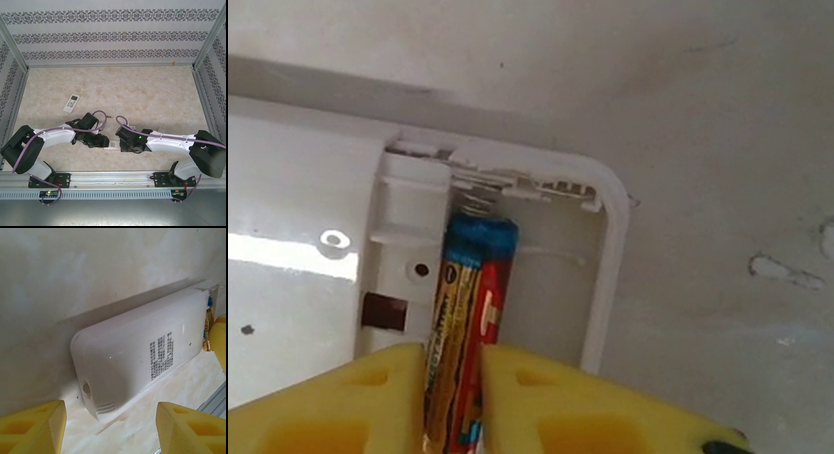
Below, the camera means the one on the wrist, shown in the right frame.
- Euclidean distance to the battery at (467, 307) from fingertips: 11 millimetres
